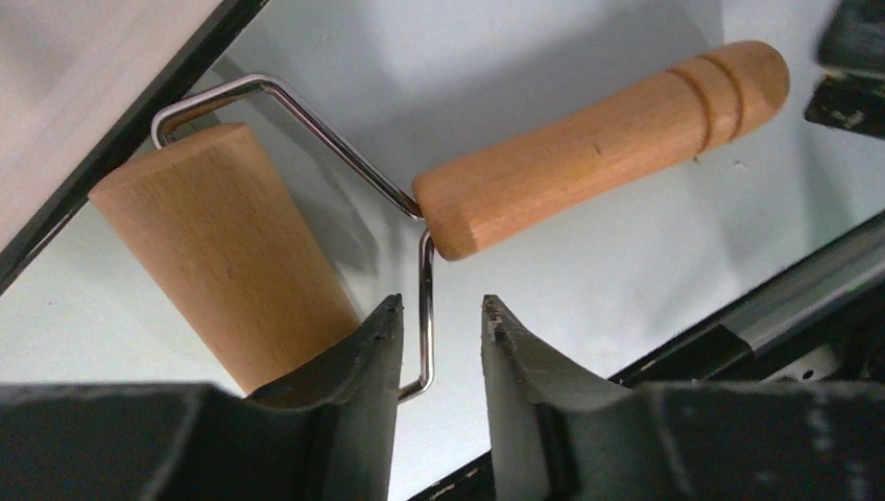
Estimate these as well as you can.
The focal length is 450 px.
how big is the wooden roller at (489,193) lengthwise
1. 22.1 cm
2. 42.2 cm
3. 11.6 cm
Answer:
3
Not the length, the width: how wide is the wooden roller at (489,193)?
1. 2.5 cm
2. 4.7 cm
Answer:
1
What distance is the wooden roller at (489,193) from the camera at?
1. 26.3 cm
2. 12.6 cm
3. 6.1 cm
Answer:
2
